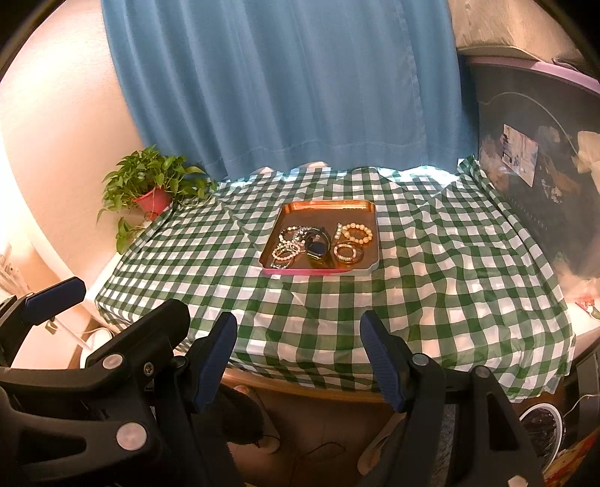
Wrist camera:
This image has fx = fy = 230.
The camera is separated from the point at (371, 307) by 369 millimeters.
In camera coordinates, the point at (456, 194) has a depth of 554 millimeters.
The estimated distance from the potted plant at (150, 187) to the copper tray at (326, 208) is 652 millimeters.
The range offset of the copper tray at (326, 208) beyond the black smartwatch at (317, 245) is 128 millimeters.
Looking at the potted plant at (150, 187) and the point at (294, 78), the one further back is the potted plant at (150, 187).
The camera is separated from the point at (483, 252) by 379 millimeters.
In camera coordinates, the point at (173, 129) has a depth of 723 millimeters.
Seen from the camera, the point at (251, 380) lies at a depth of 696 millimeters.
